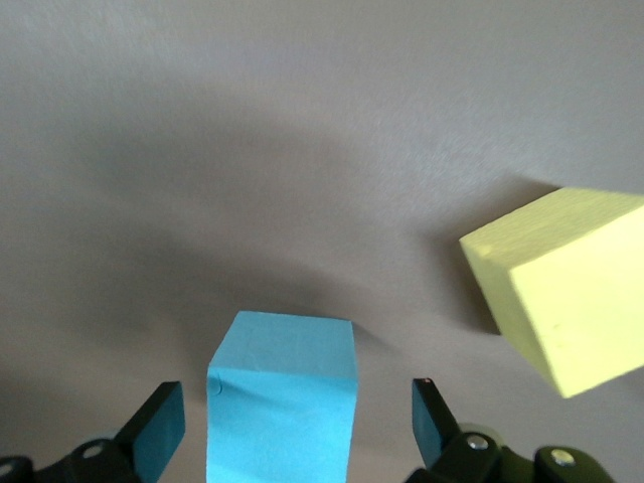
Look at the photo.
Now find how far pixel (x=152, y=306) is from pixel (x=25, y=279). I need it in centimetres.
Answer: 6.8
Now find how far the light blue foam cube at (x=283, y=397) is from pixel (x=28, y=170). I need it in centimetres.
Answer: 16.9
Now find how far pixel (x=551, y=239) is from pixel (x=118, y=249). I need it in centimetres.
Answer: 20.3
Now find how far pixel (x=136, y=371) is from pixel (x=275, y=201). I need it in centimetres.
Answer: 12.5
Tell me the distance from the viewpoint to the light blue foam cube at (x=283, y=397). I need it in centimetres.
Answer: 15.5
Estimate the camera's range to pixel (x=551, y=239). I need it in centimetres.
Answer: 15.0
